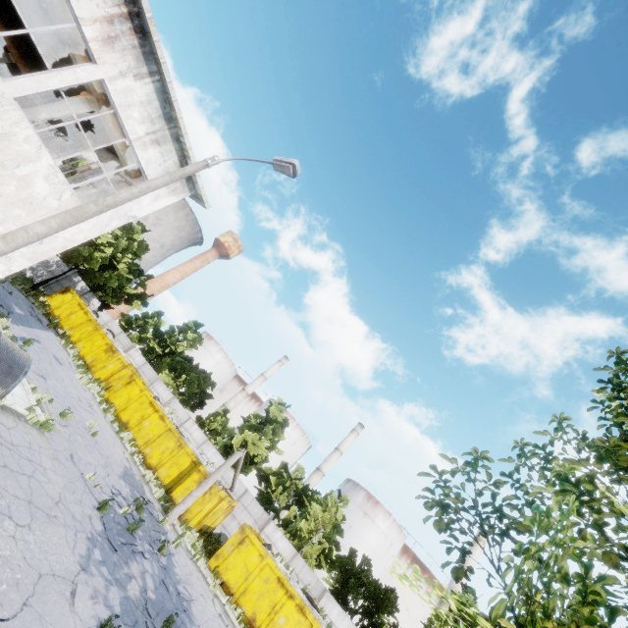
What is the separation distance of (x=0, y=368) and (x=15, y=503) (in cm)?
339

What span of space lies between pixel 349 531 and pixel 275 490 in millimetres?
26544

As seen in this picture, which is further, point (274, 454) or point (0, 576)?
point (274, 454)

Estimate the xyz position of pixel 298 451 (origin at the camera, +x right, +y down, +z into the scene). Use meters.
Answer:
(-2.89, 26.22, 59.72)

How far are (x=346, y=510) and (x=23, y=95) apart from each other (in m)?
57.6

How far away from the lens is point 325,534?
25.6m

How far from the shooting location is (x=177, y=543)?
566 inches

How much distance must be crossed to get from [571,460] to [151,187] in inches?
427

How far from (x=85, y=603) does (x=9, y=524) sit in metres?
2.38

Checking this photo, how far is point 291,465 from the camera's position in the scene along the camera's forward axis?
59938mm

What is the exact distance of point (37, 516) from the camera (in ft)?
24.6

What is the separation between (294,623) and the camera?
15.3 m

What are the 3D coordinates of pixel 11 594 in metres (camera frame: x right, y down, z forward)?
(-5.26, 4.87, 5.45)

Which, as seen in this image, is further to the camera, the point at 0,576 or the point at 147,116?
the point at 147,116

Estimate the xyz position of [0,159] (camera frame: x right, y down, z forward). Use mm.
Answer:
(-9548, -4707, 9562)

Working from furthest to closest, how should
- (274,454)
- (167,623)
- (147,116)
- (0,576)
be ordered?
(274,454)
(147,116)
(167,623)
(0,576)

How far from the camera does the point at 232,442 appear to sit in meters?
27.6

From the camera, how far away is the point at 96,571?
802 cm

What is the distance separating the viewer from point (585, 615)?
10.4 ft

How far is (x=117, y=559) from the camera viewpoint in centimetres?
928

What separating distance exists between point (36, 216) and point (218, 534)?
78.0 feet

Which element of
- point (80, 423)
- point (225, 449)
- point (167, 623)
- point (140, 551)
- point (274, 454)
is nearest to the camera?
point (167, 623)

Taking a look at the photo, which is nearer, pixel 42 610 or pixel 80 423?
pixel 42 610
